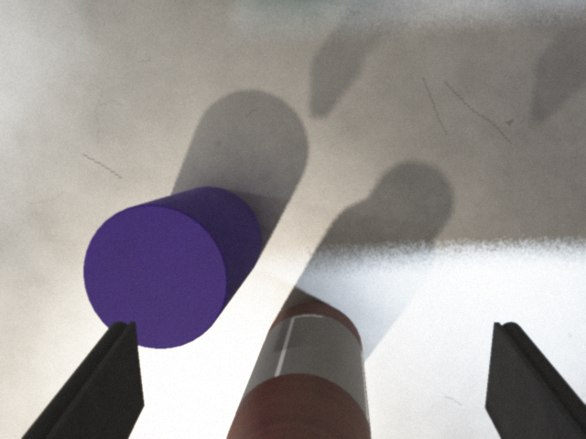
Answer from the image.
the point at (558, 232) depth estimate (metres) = 0.21
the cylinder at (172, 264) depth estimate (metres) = 0.16
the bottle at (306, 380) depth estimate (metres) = 0.15
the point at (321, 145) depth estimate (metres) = 0.21
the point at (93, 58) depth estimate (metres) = 0.22
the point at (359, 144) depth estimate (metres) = 0.21
